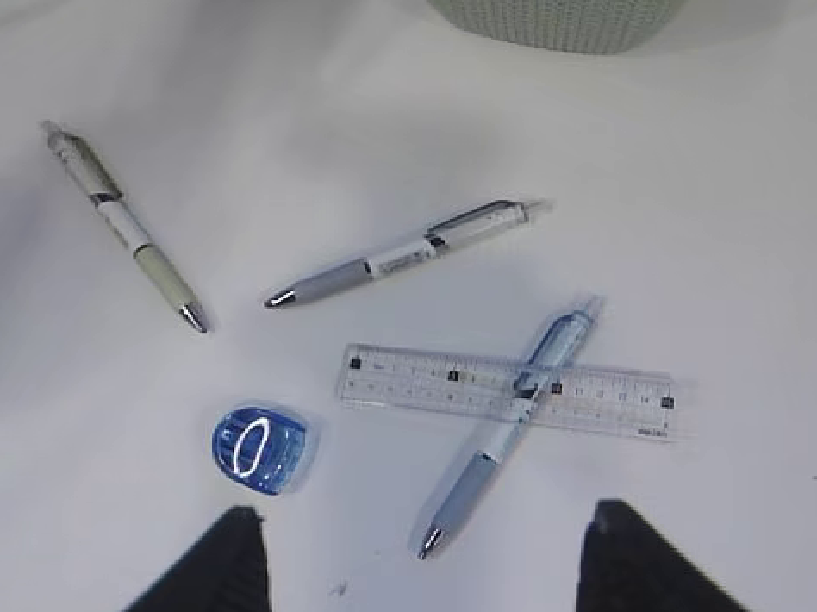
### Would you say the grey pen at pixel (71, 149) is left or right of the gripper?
Confirmed: left.

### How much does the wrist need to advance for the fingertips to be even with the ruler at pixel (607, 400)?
24.6 centimetres in the pointing direction.

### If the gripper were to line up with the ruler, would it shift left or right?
Hmm, right.

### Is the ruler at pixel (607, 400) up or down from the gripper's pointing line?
Go down.

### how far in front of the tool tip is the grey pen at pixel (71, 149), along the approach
That'd be 35.6 centimetres.

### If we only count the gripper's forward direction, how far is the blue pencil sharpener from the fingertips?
Looks like 24.2 centimetres.

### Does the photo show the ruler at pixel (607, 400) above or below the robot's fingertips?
The ruler at pixel (607, 400) appears above the robot's fingertips in the photo.

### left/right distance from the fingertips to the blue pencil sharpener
I'd say 6.9 centimetres to the left.

